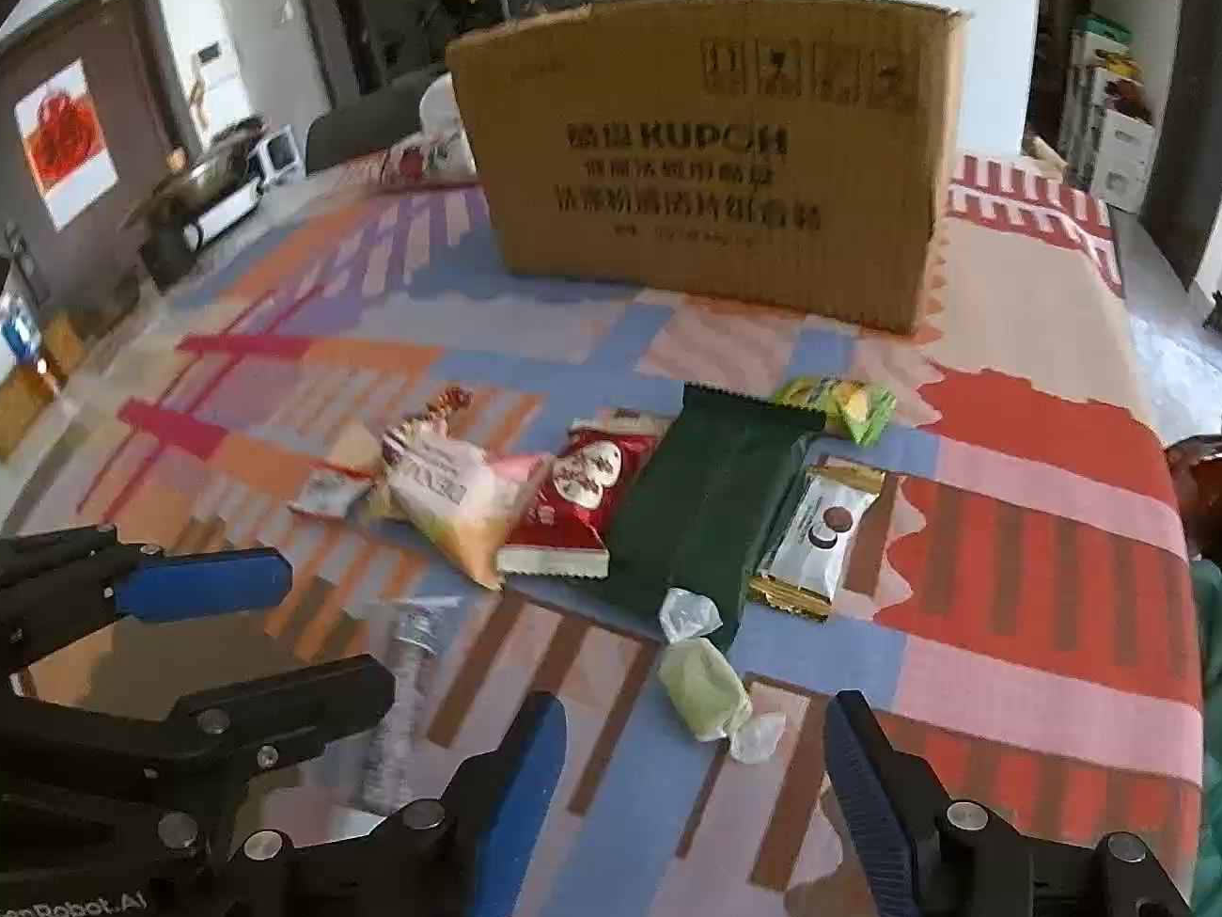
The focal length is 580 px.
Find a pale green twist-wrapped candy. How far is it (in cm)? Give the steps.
Pixel: (703, 686)
Endpoints: (663, 603), (759, 762)
Apparent size = sqrt((759 - 663)^2 + (762 - 603)^2) = 186 px
Real size ≈ 4.9 cm
Depth = focal length * real size / apparent size = 580 * 4.9 / 186 = 15.3 cm
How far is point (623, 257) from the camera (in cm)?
26.4
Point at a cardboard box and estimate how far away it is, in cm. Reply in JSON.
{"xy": [750, 147], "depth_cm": 19.0}
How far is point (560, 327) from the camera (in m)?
0.262
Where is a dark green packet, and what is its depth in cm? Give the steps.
Pixel: (697, 515)
Endpoints: (640, 475), (771, 532)
Apparent size = sqrt((771 - 640)^2 + (532 - 475)^2) = 143 px
Real size ≈ 4.6 cm
Depth = focal length * real size / apparent size = 580 * 4.6 / 143 = 18.7 cm
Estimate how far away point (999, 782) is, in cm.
12.9
